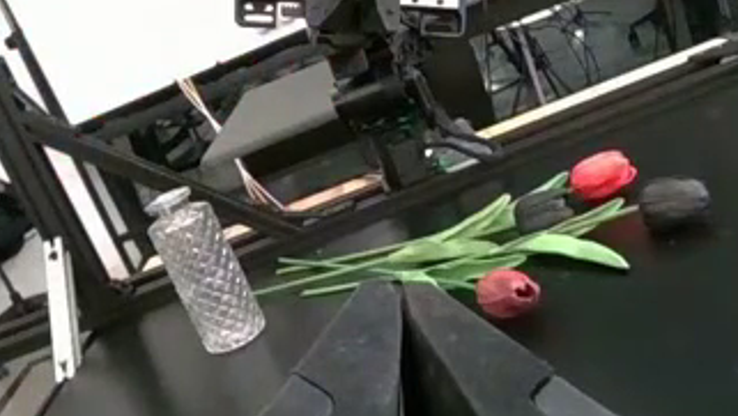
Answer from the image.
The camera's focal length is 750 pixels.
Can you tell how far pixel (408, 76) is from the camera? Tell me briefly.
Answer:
Maybe 72.0 cm.
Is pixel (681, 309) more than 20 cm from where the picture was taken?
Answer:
Yes.
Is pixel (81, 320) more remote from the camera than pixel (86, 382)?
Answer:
Yes.
